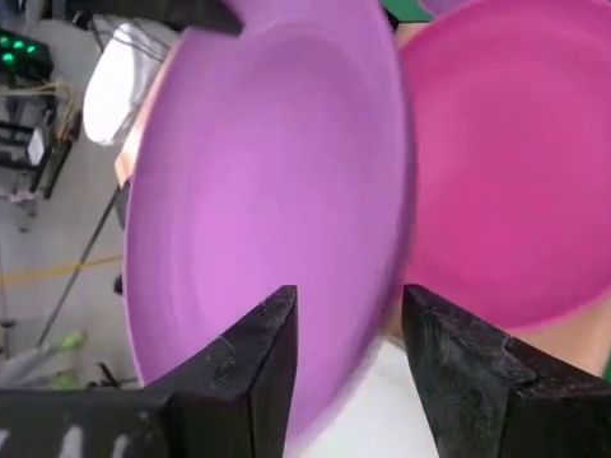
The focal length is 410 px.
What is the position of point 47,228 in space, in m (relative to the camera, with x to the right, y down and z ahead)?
(-2.402, -0.006, 3.906)

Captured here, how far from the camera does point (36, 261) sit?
4.09 meters

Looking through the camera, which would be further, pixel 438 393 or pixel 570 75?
pixel 570 75

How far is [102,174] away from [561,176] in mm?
3359

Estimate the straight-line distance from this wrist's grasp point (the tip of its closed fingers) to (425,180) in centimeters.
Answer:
19.0

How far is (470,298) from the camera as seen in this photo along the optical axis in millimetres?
240

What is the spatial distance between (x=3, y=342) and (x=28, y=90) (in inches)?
107.01

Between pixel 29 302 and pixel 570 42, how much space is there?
4.98 metres

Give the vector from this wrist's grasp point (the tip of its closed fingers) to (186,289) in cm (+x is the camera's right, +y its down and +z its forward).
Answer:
(-7.6, 1.1, 10.8)

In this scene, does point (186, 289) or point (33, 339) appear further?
point (33, 339)

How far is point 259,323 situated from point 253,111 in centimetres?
14.1

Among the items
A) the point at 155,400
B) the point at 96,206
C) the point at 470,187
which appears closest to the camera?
the point at 155,400

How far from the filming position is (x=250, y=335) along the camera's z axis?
0.07 m

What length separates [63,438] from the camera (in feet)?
0.12

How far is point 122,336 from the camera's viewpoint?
2709 mm

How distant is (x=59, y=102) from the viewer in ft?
12.35

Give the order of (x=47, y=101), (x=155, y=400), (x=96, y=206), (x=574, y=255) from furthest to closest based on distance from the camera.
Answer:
(x=47, y=101)
(x=96, y=206)
(x=574, y=255)
(x=155, y=400)

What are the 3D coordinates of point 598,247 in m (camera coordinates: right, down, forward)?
(0.145, 0.009, 0.197)

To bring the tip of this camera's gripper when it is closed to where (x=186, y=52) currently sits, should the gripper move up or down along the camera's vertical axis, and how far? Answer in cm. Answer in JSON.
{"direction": "up", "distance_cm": 11.1}

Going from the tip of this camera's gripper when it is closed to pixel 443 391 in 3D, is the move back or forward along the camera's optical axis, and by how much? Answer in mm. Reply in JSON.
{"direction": "back", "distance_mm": 27}

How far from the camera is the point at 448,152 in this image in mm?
268

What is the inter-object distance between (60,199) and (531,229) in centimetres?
421.0

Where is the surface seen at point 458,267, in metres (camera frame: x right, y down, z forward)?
(0.096, 0.024, 0.254)

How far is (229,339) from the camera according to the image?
73mm

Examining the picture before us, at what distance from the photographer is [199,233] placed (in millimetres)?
221

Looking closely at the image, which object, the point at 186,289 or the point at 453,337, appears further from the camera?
the point at 186,289

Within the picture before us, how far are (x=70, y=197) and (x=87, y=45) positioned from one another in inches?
50.28
